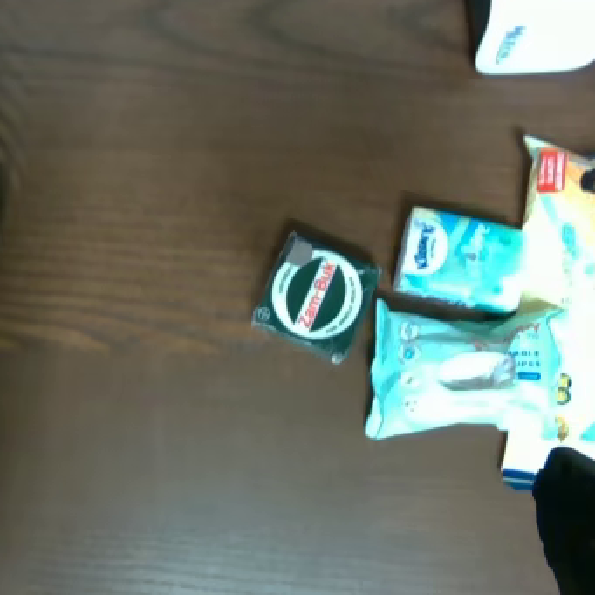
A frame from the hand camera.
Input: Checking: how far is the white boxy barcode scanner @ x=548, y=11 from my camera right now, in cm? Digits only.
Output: 35.2
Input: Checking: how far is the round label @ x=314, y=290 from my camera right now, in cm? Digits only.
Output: 35.1
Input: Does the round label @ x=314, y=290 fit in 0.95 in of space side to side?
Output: No
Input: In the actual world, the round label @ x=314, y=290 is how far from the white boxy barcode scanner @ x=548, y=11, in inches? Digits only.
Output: 9.0
